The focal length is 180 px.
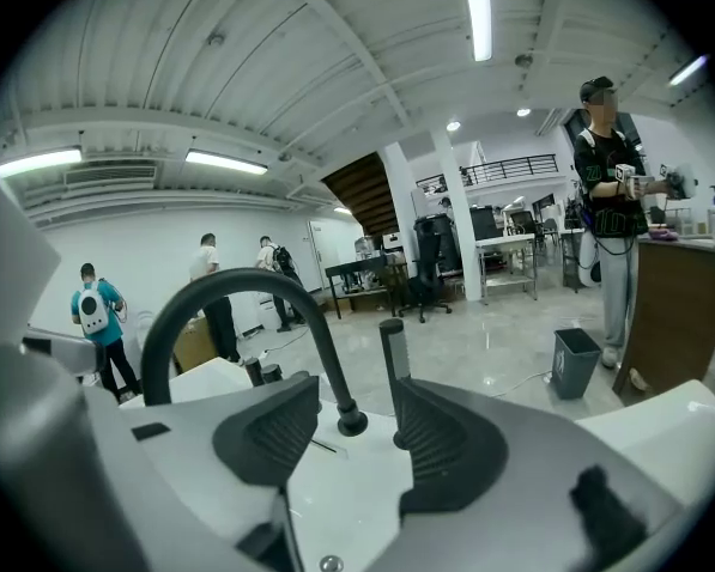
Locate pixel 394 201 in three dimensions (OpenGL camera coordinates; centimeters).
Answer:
(63.9, 146.0, -294.8)

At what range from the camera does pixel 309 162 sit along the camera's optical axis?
2.824 m

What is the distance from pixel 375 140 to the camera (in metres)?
2.452

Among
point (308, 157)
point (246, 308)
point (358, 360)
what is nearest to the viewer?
point (358, 360)

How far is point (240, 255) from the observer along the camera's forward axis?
10.782 feet

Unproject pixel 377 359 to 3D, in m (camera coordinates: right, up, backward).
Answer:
(0.184, -0.665, -1.559)

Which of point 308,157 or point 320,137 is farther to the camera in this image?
point 308,157

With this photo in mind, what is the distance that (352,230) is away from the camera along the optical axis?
250.20 inches

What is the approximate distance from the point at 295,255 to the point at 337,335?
2.977 m

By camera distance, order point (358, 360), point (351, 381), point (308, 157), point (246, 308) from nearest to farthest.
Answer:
point (351, 381) < point (358, 360) < point (308, 157) < point (246, 308)

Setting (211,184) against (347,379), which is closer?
(347,379)

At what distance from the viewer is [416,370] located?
127.5cm

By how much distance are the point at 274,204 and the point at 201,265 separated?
243.8 centimetres

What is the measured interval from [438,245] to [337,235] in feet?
13.989

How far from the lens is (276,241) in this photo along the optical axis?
161.09 inches

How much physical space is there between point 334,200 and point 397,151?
2.166 m

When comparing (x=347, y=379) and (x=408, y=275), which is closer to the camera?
(x=347, y=379)

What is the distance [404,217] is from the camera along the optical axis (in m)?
3.013

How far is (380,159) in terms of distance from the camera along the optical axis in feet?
10.392

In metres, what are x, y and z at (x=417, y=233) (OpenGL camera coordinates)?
(1.017, 0.890, -2.951)

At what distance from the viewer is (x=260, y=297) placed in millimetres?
3414

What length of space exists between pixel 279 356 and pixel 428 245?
2.238 m

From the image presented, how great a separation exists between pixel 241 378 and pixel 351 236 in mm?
6165
